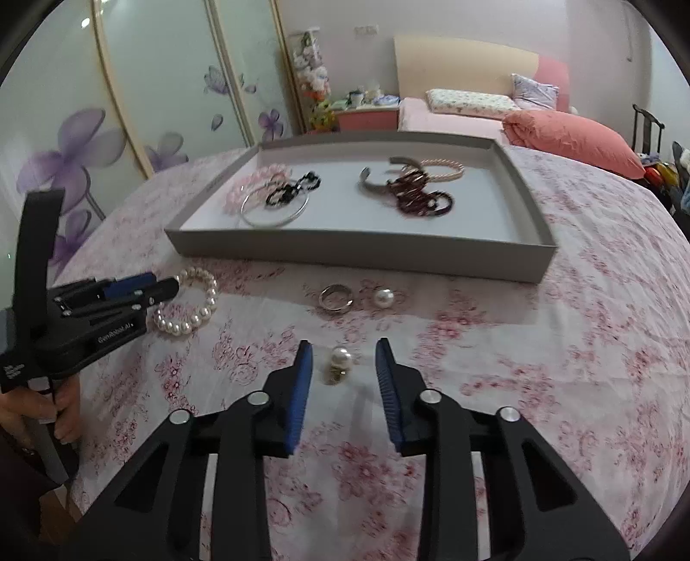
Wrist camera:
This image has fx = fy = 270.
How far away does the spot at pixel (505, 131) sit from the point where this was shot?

Around 43.4in.

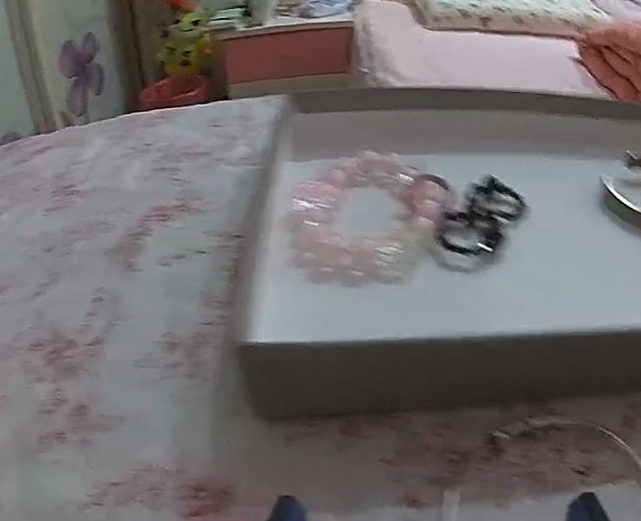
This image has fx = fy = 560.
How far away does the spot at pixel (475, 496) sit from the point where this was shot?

Around 5.7in.

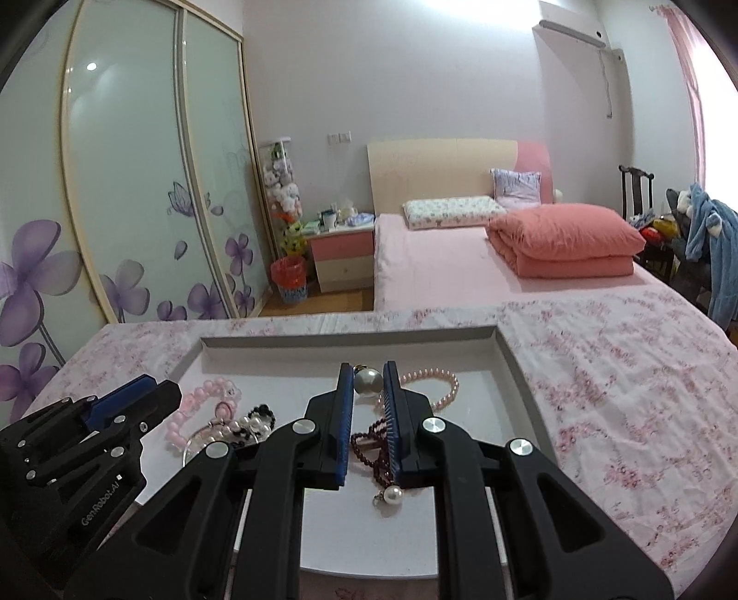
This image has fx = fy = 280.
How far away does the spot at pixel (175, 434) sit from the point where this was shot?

Around 7.7in.

